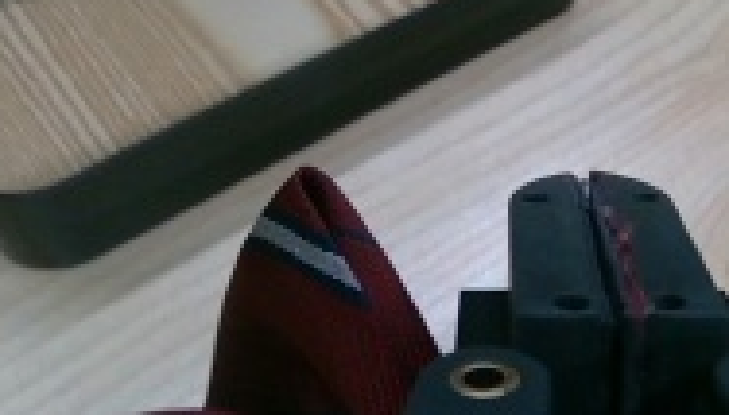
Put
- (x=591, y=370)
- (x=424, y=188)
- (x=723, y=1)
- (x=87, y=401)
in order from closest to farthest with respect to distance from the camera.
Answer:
(x=591, y=370) < (x=87, y=401) < (x=424, y=188) < (x=723, y=1)

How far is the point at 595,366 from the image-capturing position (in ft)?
0.255

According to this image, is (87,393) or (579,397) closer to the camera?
(579,397)

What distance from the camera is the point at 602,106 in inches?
9.93

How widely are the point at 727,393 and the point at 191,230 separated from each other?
17.6 centimetres

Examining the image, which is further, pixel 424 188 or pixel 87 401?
pixel 424 188

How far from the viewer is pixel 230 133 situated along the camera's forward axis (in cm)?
21.9

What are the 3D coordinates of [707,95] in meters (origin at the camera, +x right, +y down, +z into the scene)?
(0.110, -0.036, 0.255)

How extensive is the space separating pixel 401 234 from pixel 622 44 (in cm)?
10.7

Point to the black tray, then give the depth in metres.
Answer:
[261,114], 0.221 metres

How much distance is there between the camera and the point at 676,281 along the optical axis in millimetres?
81

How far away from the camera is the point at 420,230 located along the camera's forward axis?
0.226m

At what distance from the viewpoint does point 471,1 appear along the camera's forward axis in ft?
0.792

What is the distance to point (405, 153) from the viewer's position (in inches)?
9.51

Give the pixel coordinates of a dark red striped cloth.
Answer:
(296,316)

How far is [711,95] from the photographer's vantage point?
0.255m

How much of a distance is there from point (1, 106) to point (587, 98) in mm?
164

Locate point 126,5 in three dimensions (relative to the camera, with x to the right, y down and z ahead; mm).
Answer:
(-69, -60, 264)
